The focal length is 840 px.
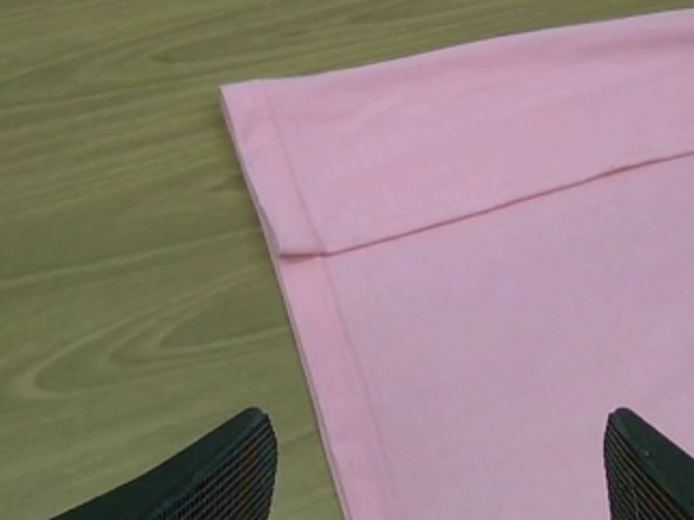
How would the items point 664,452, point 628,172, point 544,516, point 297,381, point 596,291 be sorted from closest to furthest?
1. point 664,452
2. point 544,516
3. point 297,381
4. point 596,291
5. point 628,172

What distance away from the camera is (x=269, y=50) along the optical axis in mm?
503

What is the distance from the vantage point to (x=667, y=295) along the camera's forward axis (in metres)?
0.428

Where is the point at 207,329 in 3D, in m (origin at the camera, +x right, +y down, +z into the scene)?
(-0.066, 0.034, 0.414)

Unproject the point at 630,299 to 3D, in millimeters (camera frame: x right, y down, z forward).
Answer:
(148, 20, 426)

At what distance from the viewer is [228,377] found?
0.402m

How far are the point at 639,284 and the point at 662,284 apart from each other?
13 millimetres

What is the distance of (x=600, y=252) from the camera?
0.440 meters

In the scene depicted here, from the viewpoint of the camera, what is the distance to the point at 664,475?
10.4 cm

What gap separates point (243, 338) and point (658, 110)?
27.7 centimetres

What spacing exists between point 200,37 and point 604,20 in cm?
24.7

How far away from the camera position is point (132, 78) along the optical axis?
1.604ft

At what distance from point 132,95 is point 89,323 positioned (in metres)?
0.137

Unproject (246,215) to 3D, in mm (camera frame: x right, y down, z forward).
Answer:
(-51, -22, 447)

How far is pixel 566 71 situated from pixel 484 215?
11.8 centimetres

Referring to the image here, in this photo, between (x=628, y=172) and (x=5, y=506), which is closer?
(x=5, y=506)

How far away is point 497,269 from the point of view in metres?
0.433

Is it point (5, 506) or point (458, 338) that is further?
point (458, 338)

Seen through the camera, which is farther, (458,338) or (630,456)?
(458,338)

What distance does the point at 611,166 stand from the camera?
0.466 metres

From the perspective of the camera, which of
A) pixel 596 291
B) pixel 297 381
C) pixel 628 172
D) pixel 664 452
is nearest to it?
pixel 664 452

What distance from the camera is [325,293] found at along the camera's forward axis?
42.5cm
